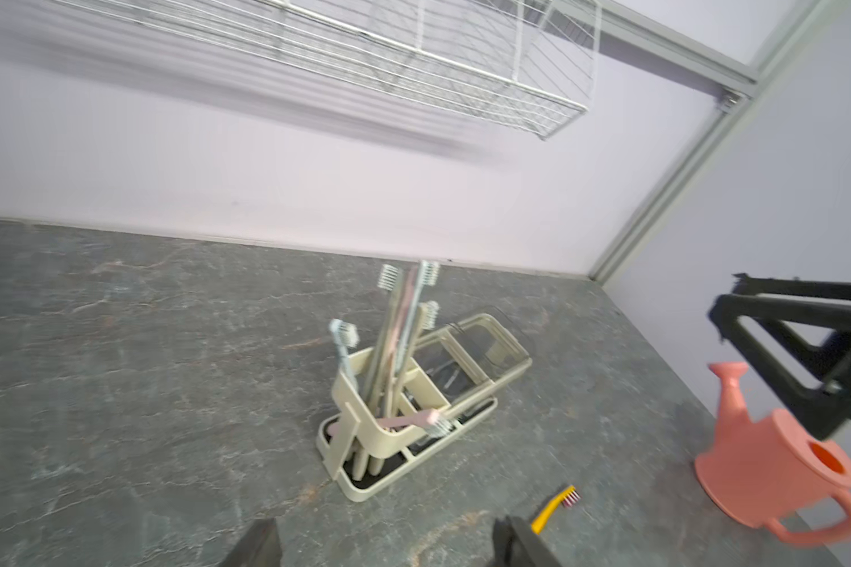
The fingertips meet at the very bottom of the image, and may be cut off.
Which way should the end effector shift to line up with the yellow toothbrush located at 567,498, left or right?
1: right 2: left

1

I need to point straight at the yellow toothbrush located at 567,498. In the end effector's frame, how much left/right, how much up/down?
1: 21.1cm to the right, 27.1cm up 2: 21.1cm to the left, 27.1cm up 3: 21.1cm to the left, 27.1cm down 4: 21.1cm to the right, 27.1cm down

4

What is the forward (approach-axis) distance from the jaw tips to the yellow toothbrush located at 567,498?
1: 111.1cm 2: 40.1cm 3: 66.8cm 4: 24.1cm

4

